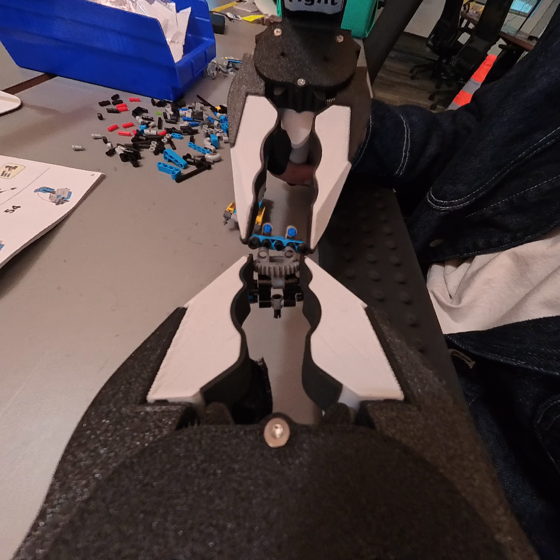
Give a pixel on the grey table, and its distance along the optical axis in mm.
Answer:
(127, 242), 230 mm

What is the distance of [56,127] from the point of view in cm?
31.6

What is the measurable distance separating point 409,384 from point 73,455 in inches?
3.26

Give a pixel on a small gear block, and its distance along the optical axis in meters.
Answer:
[276, 280], 0.138 meters

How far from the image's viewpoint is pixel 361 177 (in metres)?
0.309

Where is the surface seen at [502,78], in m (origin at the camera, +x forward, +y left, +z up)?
(0.268, -0.254, 0.230)

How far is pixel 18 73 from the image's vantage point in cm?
38.2

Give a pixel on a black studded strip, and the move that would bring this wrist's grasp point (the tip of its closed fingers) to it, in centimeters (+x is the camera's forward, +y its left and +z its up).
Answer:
(372, 242), offset (9.5, -9.8, 2.5)

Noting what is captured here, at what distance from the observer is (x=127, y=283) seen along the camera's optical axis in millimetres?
205

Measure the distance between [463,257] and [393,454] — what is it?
0.345m

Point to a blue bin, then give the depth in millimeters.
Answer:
[100, 51], 359 millimeters

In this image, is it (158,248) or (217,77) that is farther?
(217,77)

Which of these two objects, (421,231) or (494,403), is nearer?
(494,403)

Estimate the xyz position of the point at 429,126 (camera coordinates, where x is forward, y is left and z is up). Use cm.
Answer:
(27.2, -17.3, 17.8)

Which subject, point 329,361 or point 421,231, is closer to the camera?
point 329,361

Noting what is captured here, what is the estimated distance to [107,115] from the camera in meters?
0.353

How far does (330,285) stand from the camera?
4.15 inches

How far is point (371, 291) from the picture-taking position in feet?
0.694

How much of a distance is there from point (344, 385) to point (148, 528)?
4.9 centimetres

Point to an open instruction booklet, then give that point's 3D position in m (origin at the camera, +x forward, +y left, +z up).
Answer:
[36,206], at (0.232, 0.241, 0.073)

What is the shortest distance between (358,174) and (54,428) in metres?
0.366

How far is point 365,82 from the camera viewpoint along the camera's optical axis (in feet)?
0.537
